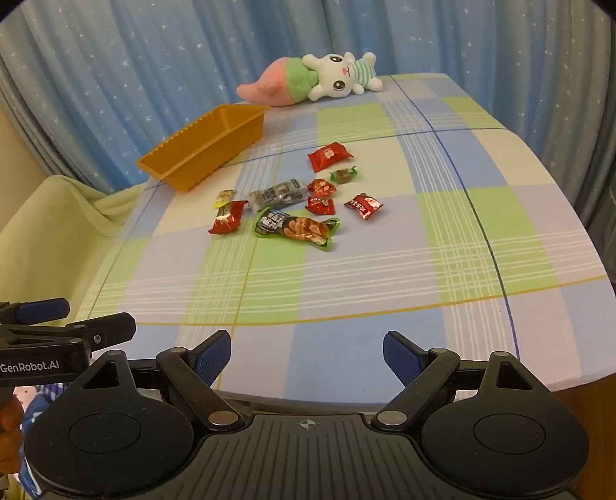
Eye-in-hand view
**Tell me the distance between the camera and the point at (449, 299). (in centimeters)**
Around 26 cm.

**Do you think the point at (164, 209) or the point at (289, 90) is closer to the camera?**
The point at (164, 209) sits closer.

**Please tell me the depth of the point at (263, 295) as seen from the camera. (in centimeters)**
That's 32 cm.

**How much distance separates the camera from the point at (195, 224), in centimeters?**
Depth: 44 cm.

**Of the point at (293, 153) and the point at (313, 32), which one is farther from the camera?**
It's the point at (313, 32).

